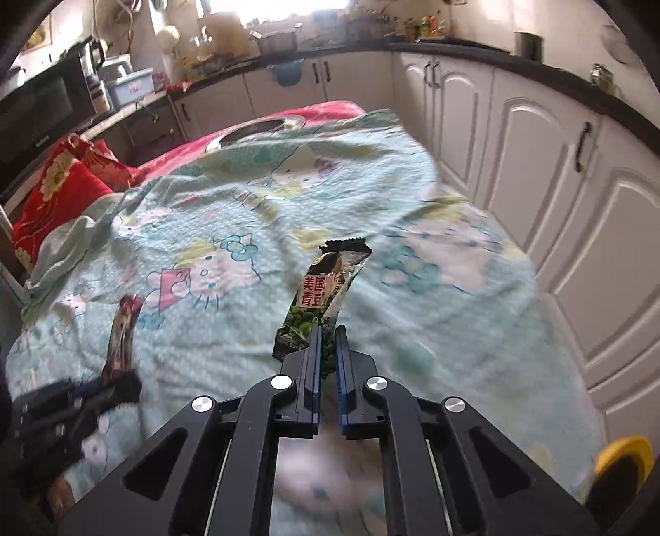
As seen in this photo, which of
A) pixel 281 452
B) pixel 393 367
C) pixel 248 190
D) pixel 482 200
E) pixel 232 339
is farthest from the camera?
pixel 482 200

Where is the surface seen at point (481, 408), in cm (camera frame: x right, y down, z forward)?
(8.8, 7.9, 10.9)

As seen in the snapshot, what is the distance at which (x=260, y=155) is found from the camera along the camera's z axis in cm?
31.0

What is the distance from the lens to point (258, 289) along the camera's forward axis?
0.185 meters

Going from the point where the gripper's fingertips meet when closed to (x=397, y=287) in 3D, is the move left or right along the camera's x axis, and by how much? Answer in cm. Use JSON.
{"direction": "right", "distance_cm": 4.7}

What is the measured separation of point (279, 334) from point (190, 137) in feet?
5.116

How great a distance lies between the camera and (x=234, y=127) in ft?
1.740

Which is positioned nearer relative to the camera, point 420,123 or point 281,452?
point 281,452

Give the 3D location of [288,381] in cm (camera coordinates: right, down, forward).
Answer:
(-1.3, 3.6, 7.7)

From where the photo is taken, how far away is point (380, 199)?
0.752ft

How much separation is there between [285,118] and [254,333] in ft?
1.424

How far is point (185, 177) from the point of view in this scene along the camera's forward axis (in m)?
0.317

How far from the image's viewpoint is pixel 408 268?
0.178 metres

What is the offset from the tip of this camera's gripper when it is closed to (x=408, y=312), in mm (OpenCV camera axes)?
(51, -9, 28)

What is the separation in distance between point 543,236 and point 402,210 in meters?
0.618

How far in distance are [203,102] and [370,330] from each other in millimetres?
1521

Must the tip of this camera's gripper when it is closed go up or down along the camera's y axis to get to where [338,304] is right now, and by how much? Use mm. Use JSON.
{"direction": "up", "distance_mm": 20}

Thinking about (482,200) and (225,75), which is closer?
(482,200)

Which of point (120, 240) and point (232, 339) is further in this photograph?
point (120, 240)

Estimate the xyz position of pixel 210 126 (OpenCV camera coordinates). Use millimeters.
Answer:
(-680, -835, 1178)

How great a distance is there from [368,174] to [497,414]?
0.250m

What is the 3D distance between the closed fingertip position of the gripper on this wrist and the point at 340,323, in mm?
31

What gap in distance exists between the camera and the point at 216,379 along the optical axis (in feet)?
0.466

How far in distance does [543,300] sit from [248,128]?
0.548 metres

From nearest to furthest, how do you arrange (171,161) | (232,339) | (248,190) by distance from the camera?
1. (232,339)
2. (248,190)
3. (171,161)

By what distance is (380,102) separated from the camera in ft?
4.009

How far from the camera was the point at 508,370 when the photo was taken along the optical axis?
118 millimetres
